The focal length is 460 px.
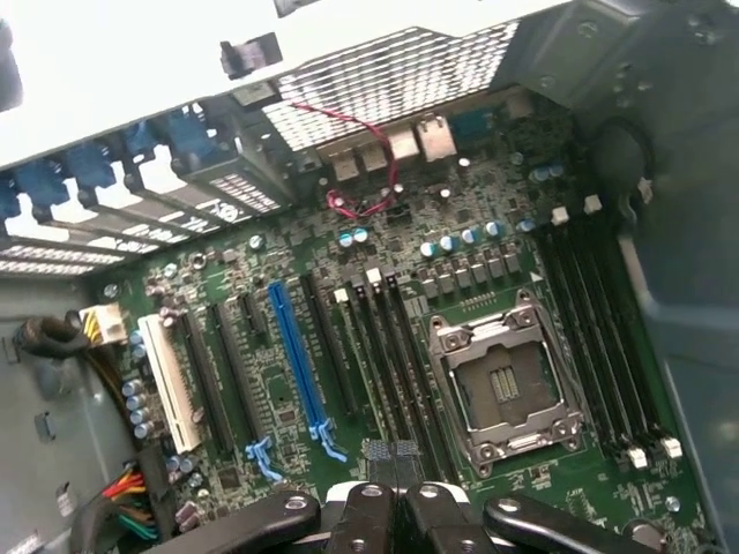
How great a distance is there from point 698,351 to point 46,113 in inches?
11.96

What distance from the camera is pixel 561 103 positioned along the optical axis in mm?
233

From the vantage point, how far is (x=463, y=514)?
3.59 inches

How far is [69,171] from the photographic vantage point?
0.582 ft

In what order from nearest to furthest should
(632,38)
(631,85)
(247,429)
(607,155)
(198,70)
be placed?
(198,70) → (632,38) → (631,85) → (607,155) → (247,429)

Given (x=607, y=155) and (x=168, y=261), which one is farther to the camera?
(x=168, y=261)

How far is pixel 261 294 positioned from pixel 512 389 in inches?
6.60

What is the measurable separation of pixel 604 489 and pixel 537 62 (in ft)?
0.818

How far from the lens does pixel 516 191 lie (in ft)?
0.932

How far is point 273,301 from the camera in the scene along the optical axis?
28.2 cm

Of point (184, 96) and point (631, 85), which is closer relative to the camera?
point (184, 96)

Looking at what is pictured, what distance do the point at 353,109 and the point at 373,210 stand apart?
0.253 ft

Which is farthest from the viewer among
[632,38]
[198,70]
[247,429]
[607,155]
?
[247,429]

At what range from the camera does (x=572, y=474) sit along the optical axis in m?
0.279

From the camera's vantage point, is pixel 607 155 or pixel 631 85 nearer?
pixel 631 85

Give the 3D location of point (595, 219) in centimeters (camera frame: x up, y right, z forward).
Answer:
(3.9, 14.0, 27.8)

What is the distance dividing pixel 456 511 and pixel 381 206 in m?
0.217

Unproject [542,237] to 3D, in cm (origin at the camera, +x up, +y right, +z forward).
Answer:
(2.8, 10.7, 28.0)

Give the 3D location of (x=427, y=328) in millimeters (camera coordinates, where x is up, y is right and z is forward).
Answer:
(-29, 37, 285)

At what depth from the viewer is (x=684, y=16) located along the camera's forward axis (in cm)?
16.1

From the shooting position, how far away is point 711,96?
0.178 metres

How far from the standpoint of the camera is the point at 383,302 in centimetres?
28.4

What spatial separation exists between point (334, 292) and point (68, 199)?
13.9 cm
